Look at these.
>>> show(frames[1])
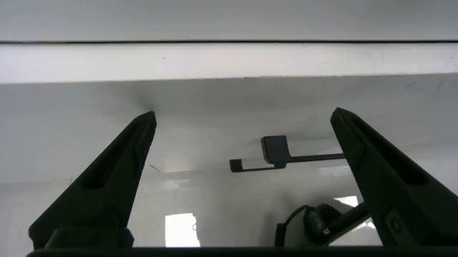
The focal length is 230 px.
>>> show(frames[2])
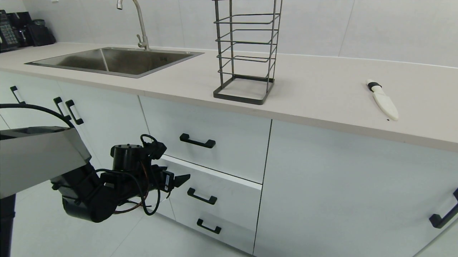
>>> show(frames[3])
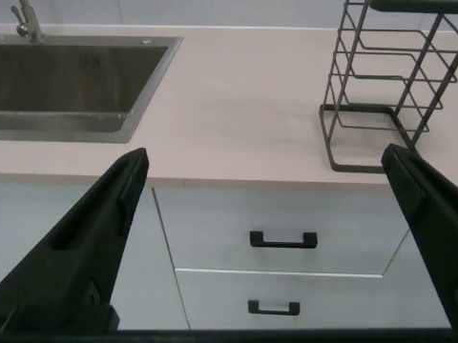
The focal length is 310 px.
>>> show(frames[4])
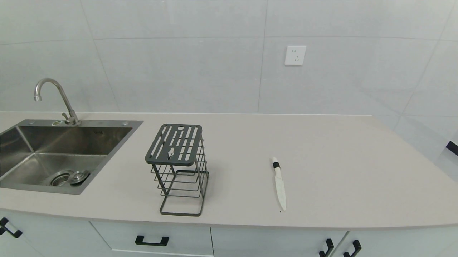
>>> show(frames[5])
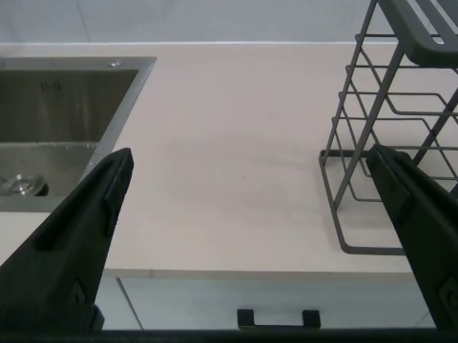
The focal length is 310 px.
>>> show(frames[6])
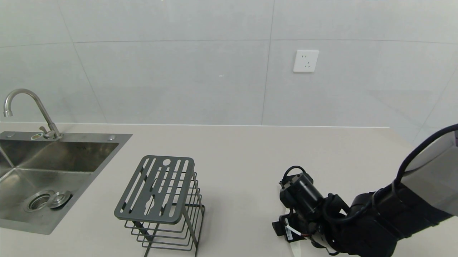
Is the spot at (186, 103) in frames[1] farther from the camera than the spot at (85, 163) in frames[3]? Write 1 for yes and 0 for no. 0
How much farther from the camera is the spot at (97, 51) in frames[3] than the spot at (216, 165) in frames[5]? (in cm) 31.7 centimeters.
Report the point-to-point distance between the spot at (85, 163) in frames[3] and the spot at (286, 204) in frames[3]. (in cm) Roughly 27.1 centimeters.
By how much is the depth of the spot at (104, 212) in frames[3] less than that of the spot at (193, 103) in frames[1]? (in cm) 3.2 centimeters.
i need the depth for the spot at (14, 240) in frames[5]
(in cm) Roughly 32.9 centimeters.
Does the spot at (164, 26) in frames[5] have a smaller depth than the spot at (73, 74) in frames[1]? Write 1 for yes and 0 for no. 0
